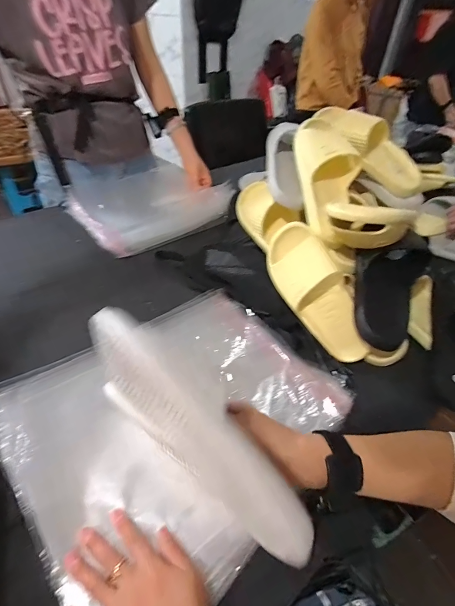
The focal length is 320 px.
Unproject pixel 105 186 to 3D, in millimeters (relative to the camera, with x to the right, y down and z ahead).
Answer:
(-361, -346, 936)

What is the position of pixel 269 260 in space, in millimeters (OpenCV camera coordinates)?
(74, -74, 554)

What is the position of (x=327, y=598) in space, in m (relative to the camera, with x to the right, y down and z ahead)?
(0.149, 0.441, 0.470)

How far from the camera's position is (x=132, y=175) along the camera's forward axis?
3.275 feet

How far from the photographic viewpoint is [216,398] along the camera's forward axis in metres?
0.437

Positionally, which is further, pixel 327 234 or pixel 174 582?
pixel 327 234

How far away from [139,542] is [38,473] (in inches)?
5.54

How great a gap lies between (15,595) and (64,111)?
0.933 m

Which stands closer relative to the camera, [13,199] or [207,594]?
[207,594]

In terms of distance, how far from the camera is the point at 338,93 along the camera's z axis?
1.479 metres

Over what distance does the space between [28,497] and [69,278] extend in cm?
46.4

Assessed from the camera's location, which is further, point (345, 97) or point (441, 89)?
point (441, 89)

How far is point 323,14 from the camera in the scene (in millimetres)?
1336

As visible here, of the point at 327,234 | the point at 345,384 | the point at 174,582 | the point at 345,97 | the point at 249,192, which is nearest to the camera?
the point at 174,582

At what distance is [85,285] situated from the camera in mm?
699

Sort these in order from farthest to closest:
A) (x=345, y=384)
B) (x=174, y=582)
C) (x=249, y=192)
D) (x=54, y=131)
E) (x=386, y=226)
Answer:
1. (x=54, y=131)
2. (x=249, y=192)
3. (x=345, y=384)
4. (x=386, y=226)
5. (x=174, y=582)

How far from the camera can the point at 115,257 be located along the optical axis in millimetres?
740

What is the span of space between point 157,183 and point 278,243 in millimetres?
675

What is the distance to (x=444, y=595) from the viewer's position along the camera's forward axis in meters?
0.559

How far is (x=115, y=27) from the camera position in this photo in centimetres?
76.2

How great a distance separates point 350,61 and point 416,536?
1.907 m

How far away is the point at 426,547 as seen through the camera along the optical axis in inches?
23.38

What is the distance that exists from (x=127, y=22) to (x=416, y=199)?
82.6 centimetres
